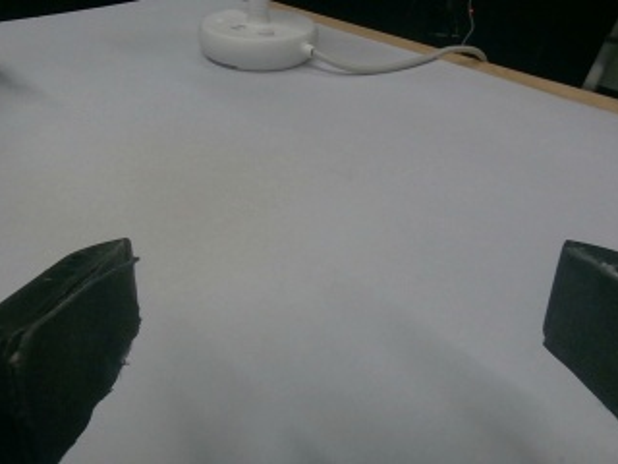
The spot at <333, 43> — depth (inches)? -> Its depth is about 18.3 inches.
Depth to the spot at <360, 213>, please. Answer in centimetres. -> 23.7 centimetres from the camera.
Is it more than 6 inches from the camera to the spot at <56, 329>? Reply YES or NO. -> NO
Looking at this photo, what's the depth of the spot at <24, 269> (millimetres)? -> The camera is 189 millimetres from the spot at <24, 269>.
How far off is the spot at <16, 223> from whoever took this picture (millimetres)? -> It's roughly 213 millimetres from the lens.
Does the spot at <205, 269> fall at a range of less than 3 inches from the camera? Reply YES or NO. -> NO
